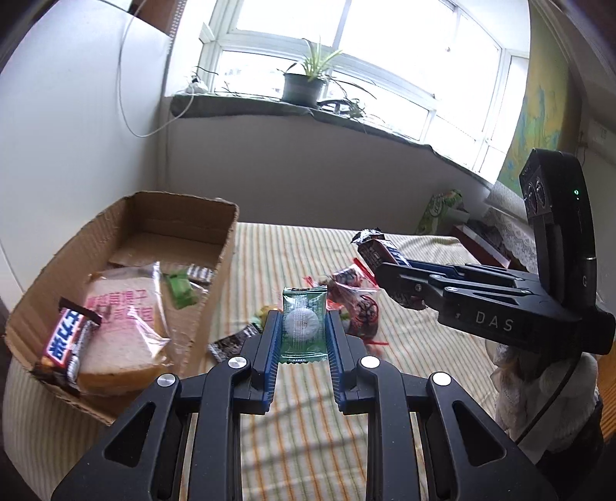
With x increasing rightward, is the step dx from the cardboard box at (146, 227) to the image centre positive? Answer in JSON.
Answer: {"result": "yes"}
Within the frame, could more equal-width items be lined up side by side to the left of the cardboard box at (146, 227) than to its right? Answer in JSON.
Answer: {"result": "no"}
